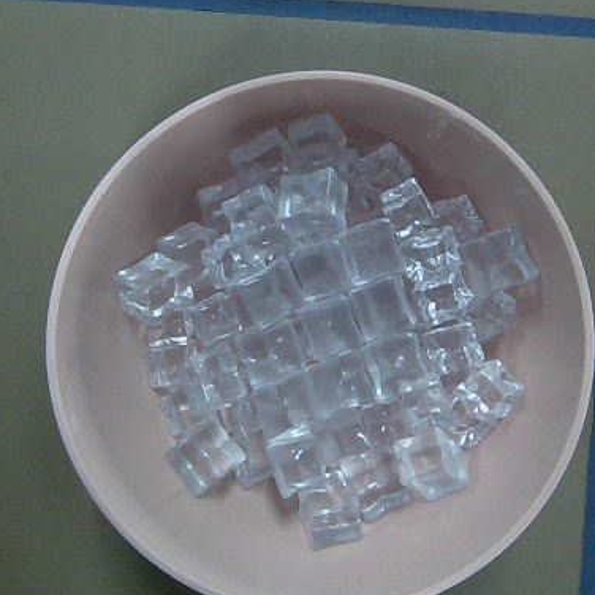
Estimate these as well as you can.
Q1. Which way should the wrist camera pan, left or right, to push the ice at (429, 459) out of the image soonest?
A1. Left

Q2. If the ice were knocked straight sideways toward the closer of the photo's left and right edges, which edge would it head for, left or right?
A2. Right

